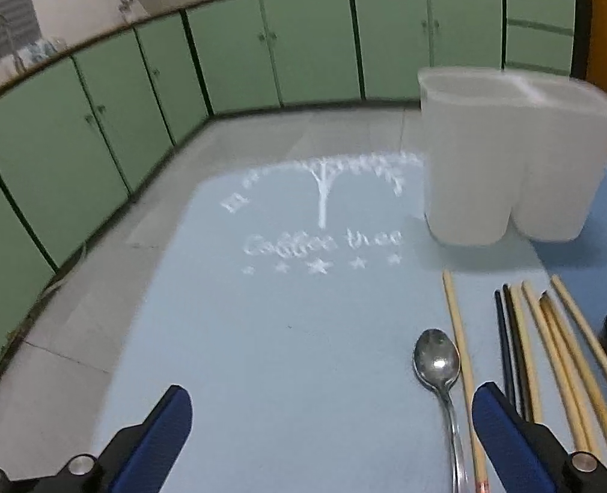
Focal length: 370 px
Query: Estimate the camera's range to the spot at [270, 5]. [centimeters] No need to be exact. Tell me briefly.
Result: Seen from the camera, the spot at [270, 5] lies at a depth of 162 centimeters.
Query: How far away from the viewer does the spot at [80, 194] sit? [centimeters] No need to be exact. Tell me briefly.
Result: The estimated depth of the spot at [80, 194] from the camera is 127 centimeters.
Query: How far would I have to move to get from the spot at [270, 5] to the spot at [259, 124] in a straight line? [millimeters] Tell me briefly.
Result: The distance separating the spot at [270, 5] and the spot at [259, 124] is roughly 680 millimeters.
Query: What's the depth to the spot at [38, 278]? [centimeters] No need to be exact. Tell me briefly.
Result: The spot at [38, 278] has a depth from the camera of 111 centimeters.
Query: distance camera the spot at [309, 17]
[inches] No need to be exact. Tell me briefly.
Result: The spot at [309, 17] has a depth from the camera of 64 inches.
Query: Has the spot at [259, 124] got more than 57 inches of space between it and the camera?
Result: yes
